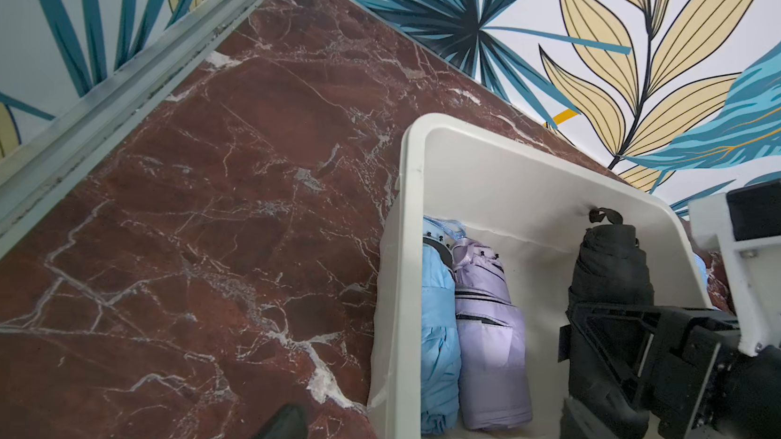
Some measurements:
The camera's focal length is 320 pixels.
Question: Is the storage box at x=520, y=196 within a radius of 10 cm around the gripper fingertips?
Answer: No

